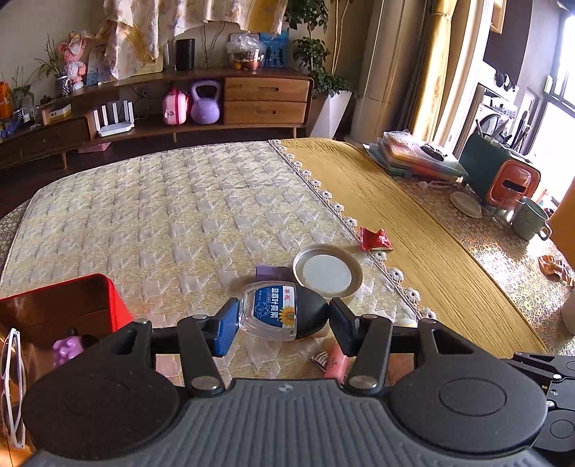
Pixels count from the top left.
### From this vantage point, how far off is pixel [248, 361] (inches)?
The camera is 8.7 inches from pixel [248, 361].

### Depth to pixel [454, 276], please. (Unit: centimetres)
Roughly 32.5 centimetres.

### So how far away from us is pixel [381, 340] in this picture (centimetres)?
The camera is 8.1 centimetres from pixel [381, 340].

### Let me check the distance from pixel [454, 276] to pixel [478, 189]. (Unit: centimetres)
Just about 31.3 centimetres.

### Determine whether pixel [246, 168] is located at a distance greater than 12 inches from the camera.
yep

